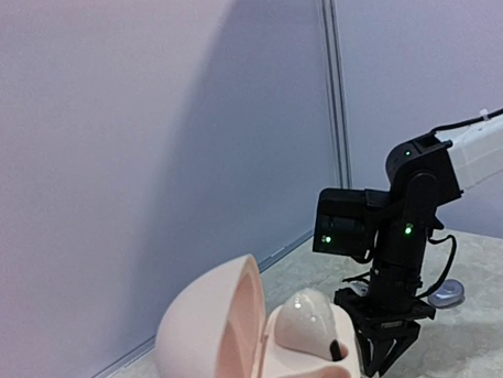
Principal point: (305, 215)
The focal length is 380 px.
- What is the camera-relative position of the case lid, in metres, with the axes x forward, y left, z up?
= [0.060, 0.016, -0.020]
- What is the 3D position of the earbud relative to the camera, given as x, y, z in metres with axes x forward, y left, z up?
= [0.078, 0.000, -0.024]
